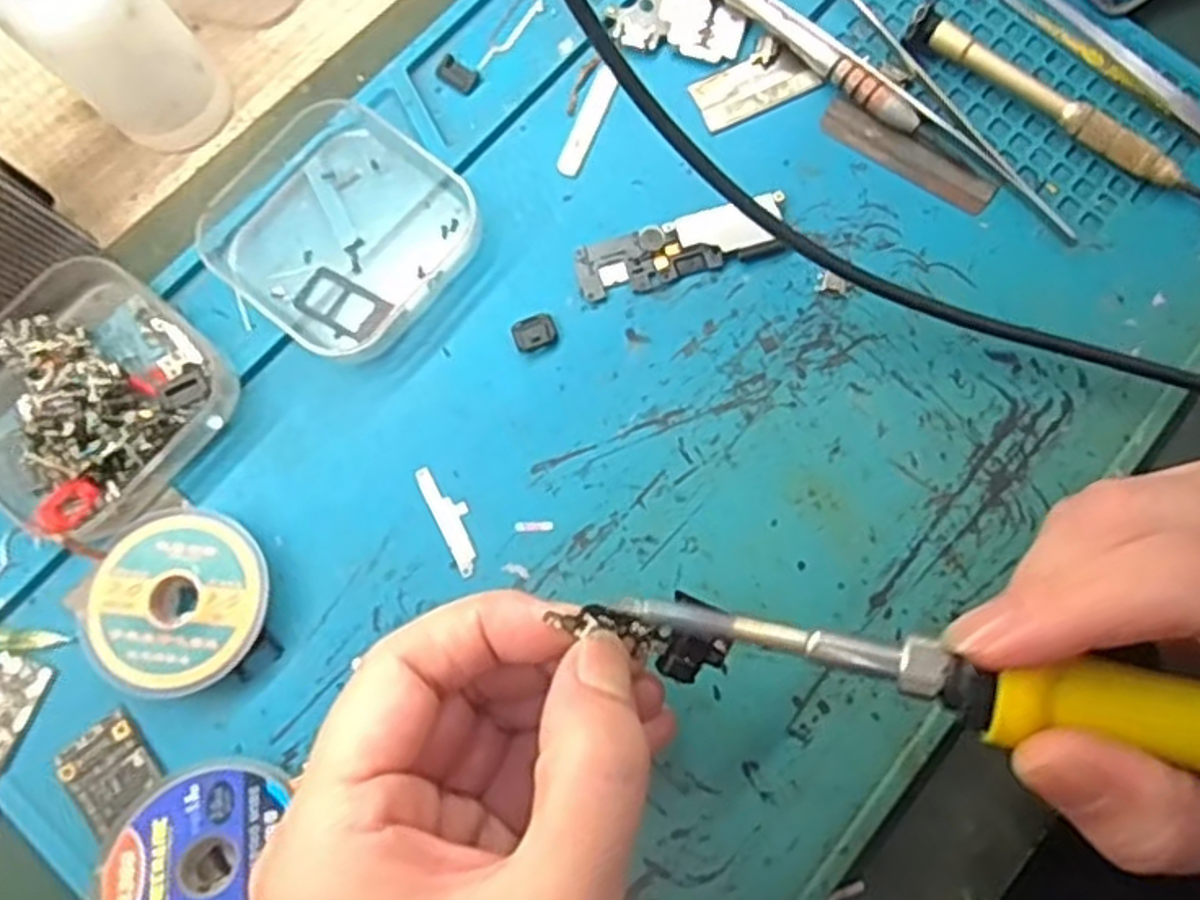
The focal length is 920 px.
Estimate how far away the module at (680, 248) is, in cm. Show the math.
Endpoints: (576, 280), (781, 214)
Real size ~ 6.4 cm
Size in pixels = sqrt((781 - 576)**2 + (280 - 214)**2) = 215 px
Depth = focal length * real size / size in pixels = 920 * 6.4 / 215 = 27.4 cm
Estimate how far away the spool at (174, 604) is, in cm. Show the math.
Endpoints: (79, 606), (270, 606)
Real size ~ 5.0 cm
Size in pixels = 270 - 79 = 191 px
Depth = focal length * real size / size in pixels = 920 * 5.0 / 191 = 24.1 cm
